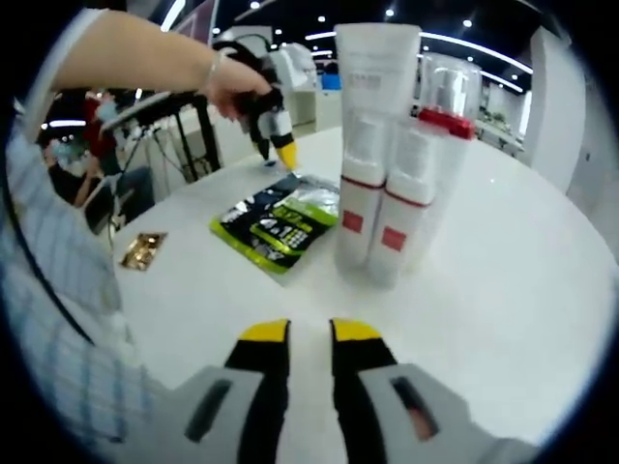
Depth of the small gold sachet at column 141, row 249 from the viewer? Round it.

0.19 m.

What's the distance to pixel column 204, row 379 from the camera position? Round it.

0.05 m.

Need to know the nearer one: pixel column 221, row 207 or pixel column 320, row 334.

Pixel column 320, row 334.

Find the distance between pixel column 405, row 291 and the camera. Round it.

0.15 m.

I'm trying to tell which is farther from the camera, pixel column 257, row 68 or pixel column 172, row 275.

Pixel column 257, row 68.

